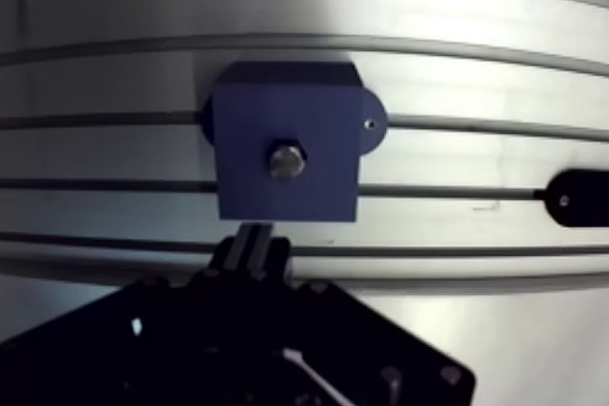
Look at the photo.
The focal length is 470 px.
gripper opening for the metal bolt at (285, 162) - 17 mm
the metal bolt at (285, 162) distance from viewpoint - 229 mm
